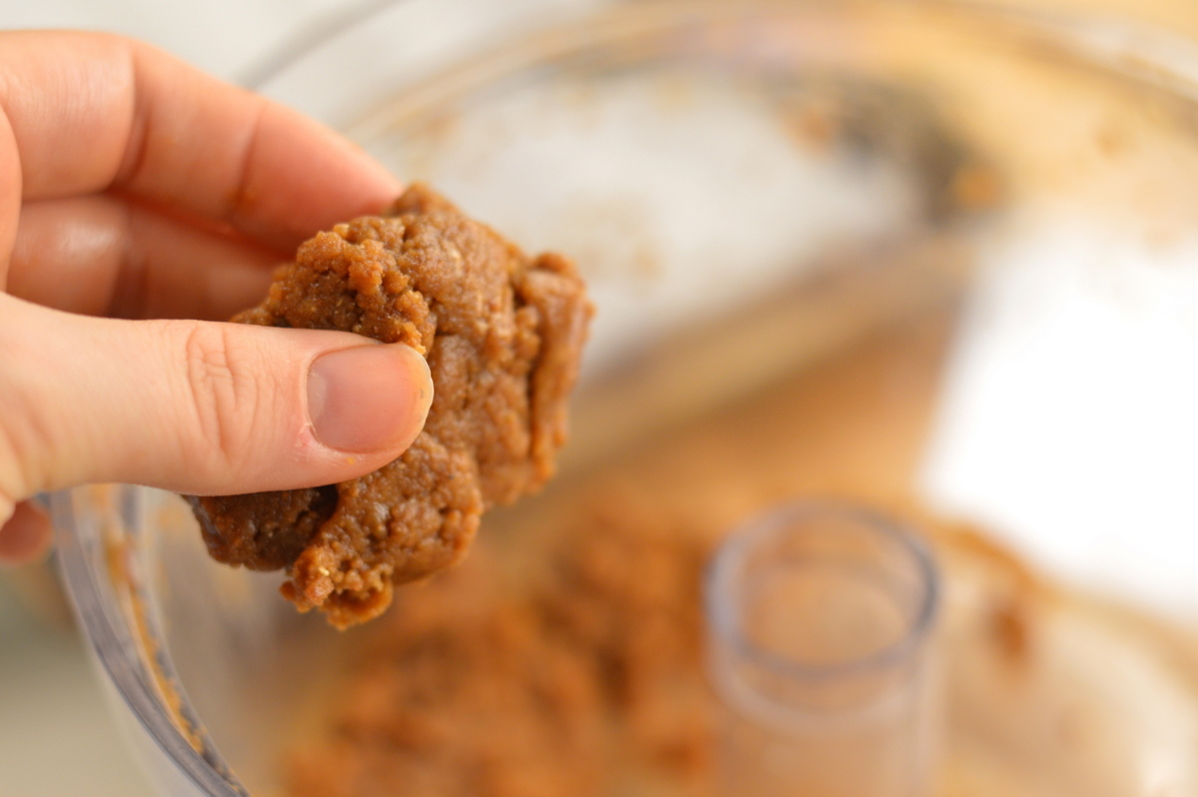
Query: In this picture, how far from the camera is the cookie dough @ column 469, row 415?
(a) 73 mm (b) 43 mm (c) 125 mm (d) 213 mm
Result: d
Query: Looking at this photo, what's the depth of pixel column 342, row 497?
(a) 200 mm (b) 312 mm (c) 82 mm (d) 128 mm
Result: a
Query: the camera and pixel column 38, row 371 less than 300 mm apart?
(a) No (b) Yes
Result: b
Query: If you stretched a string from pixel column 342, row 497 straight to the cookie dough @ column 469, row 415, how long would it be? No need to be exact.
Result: 21 mm.
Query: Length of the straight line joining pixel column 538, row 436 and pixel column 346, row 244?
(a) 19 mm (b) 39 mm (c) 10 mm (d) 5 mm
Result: b
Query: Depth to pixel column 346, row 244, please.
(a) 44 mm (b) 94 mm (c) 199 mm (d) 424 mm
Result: c
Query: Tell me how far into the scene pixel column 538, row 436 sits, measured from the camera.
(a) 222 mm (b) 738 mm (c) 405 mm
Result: a
